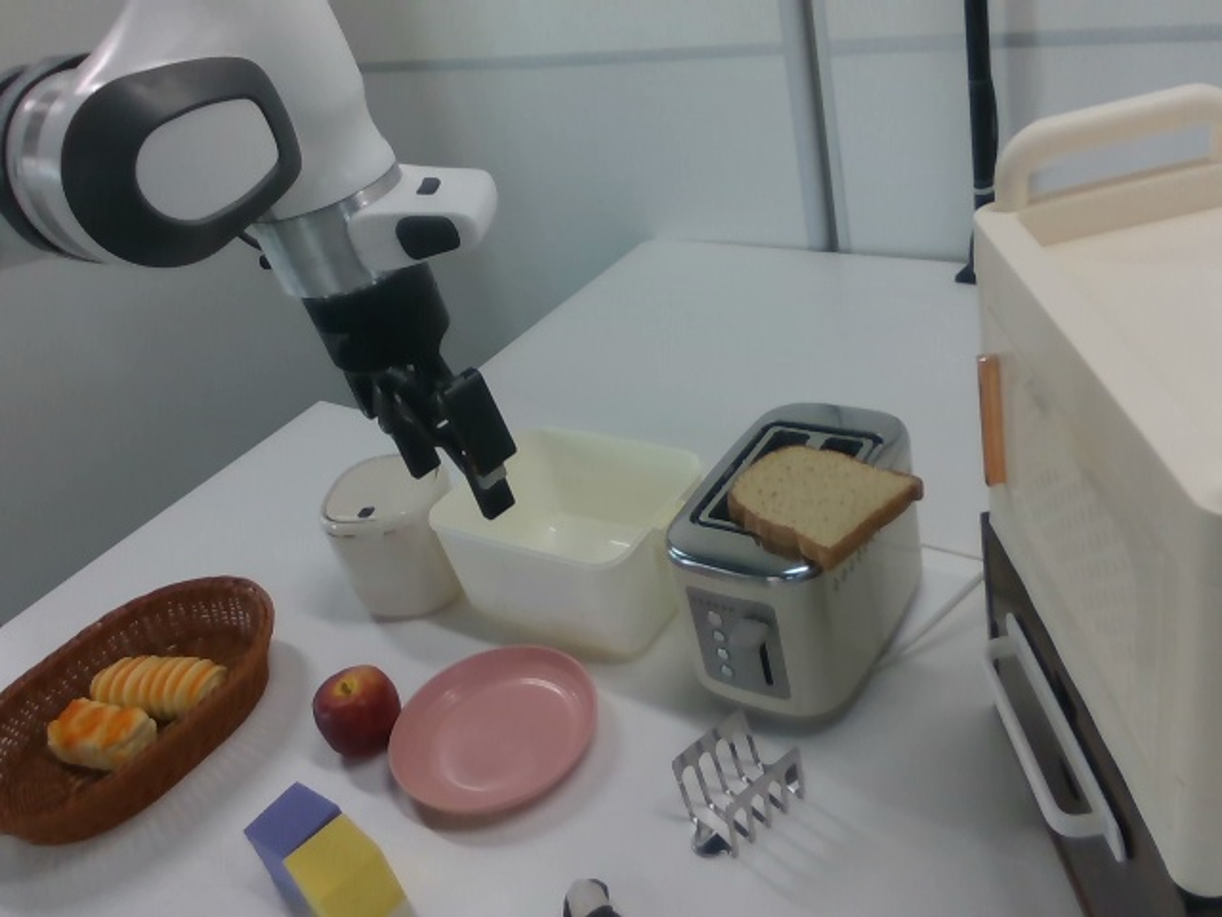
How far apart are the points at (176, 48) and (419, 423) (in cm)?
24.4
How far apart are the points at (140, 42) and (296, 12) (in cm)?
7.6
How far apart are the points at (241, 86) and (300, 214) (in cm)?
7.7
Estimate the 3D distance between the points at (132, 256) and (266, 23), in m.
0.129
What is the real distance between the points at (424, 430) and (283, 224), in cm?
14.8
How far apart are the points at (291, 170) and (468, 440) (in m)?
0.176
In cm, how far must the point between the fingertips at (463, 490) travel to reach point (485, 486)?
6.3
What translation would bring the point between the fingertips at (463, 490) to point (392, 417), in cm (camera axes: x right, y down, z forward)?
-4.4, -4.7, -1.1
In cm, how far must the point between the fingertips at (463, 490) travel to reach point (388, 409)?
7.2
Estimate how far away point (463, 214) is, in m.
0.611
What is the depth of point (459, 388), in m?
0.653
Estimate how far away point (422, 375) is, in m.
0.670
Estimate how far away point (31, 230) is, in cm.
57.6
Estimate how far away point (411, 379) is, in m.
0.675
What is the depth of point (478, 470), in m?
0.673
